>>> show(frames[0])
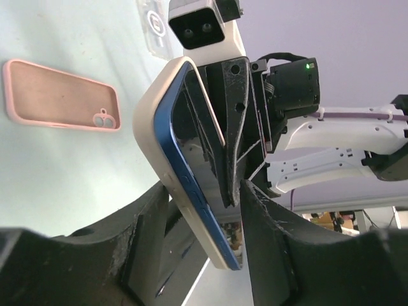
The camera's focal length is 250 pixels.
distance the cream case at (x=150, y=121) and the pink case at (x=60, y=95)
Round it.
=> 28 centimetres.
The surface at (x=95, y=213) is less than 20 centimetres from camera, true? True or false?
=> False.
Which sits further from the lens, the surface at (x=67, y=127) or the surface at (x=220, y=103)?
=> The surface at (x=67, y=127).
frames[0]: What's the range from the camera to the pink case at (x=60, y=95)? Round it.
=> 32 centimetres.
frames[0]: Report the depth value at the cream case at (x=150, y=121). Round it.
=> 10 centimetres.
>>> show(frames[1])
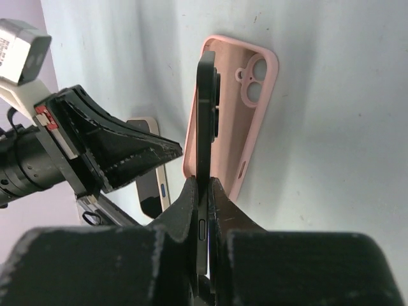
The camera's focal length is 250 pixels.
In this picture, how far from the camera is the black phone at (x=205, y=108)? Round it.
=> 11 centimetres.
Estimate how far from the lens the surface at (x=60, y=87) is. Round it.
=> 62 centimetres.
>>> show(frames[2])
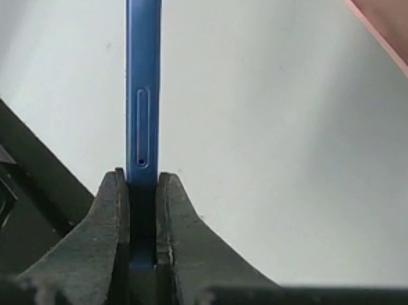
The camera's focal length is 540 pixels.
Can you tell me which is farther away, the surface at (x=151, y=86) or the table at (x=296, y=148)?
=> The table at (x=296, y=148).
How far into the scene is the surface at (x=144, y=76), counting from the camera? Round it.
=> 12 centimetres.
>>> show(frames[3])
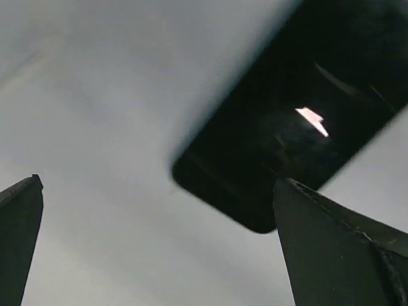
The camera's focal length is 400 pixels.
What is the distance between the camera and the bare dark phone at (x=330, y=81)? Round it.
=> 18 centimetres.
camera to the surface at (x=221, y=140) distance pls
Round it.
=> 20 centimetres.
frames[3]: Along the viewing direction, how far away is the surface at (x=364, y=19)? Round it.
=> 17 centimetres.
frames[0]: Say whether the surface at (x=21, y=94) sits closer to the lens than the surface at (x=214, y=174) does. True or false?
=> False.
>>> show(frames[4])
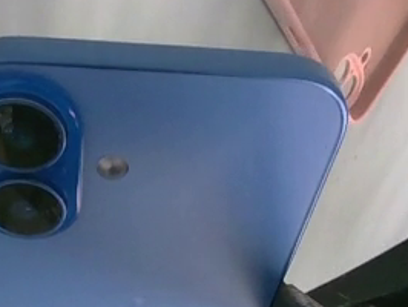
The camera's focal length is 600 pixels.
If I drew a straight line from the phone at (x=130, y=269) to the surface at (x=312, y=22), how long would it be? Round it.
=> 18 centimetres.
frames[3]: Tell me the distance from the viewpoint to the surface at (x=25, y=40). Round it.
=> 18 centimetres.
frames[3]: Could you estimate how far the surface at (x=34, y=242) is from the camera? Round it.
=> 14 centimetres.
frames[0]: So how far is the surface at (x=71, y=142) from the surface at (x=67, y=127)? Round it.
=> 2 centimetres.
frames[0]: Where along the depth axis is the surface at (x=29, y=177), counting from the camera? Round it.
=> 27 centimetres.
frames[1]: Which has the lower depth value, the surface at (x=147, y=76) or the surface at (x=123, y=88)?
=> The surface at (x=147, y=76).
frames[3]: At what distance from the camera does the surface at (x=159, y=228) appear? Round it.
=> 24 centimetres.
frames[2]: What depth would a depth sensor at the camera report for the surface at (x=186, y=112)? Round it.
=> 36 centimetres.
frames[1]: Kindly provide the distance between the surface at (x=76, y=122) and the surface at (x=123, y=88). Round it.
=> 17 centimetres.
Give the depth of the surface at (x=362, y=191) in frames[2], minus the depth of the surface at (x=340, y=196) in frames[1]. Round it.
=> 13 centimetres.
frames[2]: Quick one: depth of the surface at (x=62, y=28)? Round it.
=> 43 centimetres.
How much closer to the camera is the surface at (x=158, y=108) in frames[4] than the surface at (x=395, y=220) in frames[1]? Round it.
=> 4 centimetres.
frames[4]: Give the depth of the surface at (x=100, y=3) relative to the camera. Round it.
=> 19 centimetres.
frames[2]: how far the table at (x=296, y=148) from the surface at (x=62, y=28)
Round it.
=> 23 centimetres.
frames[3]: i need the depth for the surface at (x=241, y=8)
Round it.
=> 17 centimetres.
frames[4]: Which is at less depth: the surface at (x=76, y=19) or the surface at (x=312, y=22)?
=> The surface at (x=76, y=19).
